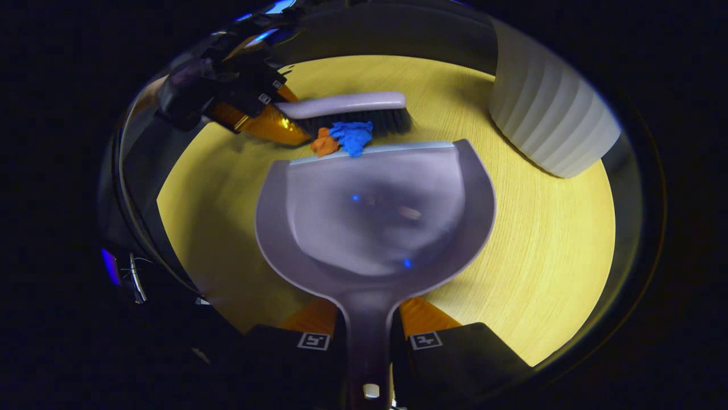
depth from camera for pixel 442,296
Around 13.2 cm
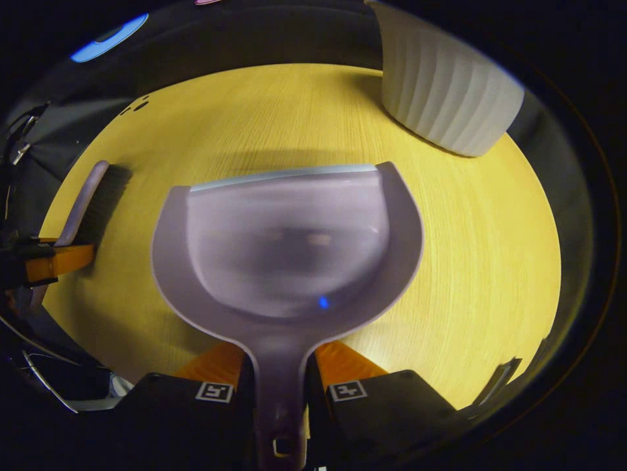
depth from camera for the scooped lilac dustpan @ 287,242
Around 16.8 cm
